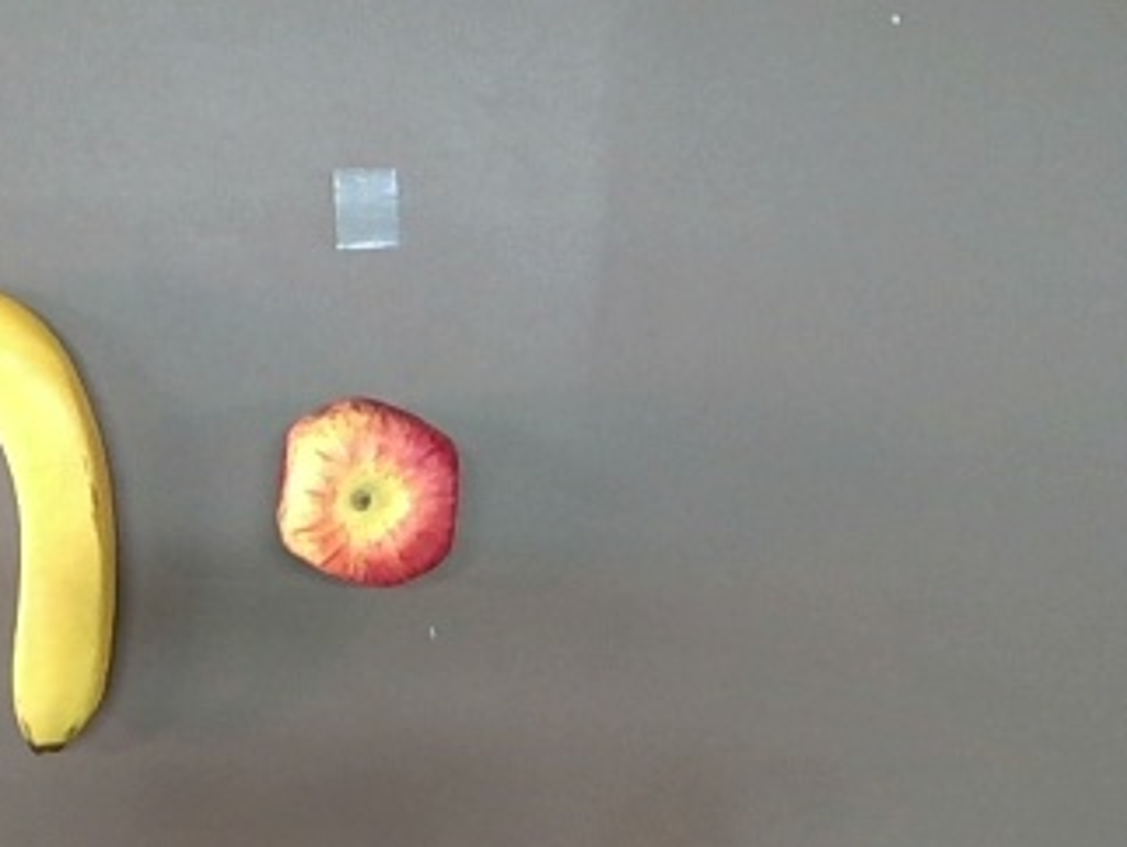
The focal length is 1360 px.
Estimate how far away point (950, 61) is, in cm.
51.8
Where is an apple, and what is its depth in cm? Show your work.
Location: (372, 474)
Edges: (354, 582), (384, 403)
Apparent size = √((384 − 354)² + (582 − 403)²) = 181 px
Real size ≈ 6.5 cm
Distance = focal length × real size / apparent size = 1360 × 6.5 / 181 = 48.8 cm
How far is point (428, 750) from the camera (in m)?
0.55
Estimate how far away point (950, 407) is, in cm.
53.4
